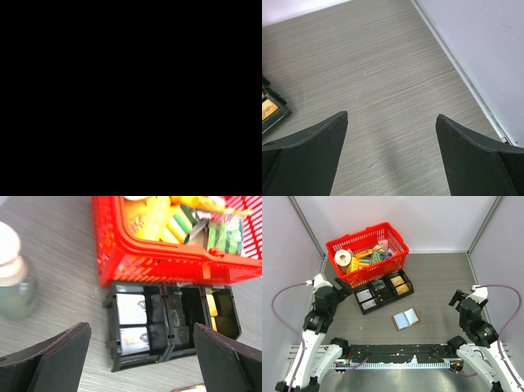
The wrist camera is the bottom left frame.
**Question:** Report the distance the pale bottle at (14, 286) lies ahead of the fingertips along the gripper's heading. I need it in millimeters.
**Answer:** I'd say 75 millimeters.

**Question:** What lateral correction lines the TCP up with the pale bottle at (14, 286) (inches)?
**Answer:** For the pale bottle at (14, 286): 6.1 inches left.

